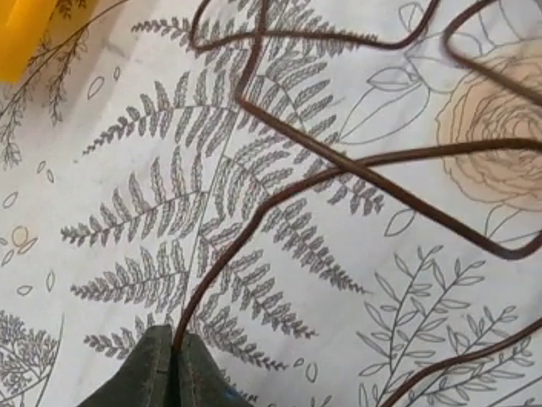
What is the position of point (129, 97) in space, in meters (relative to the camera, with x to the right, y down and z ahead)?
(-0.046, -0.034, 0.196)

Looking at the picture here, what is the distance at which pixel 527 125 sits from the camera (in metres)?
0.156

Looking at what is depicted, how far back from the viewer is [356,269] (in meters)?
0.165

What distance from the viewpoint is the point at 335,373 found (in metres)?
0.162

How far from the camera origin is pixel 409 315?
158 millimetres

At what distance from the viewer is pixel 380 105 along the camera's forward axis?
0.169m

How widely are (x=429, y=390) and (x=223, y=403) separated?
8.0 cm

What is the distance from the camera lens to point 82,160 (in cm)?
20.0

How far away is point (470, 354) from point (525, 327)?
0.014 m

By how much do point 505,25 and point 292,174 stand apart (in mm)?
63

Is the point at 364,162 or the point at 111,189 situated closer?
the point at 364,162

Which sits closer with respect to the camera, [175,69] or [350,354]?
[350,354]

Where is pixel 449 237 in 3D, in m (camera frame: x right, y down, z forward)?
(0.044, 0.009, 0.158)

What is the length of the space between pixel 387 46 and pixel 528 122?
4.0 centimetres

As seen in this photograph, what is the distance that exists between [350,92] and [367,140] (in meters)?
0.014

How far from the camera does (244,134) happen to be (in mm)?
181

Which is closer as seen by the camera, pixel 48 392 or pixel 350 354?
pixel 350 354

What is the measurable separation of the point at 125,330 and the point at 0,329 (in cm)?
5.4

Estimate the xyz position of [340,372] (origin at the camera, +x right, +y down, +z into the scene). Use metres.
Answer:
(0.018, 0.045, 0.162)

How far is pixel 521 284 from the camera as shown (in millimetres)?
151

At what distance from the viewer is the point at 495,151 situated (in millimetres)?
158
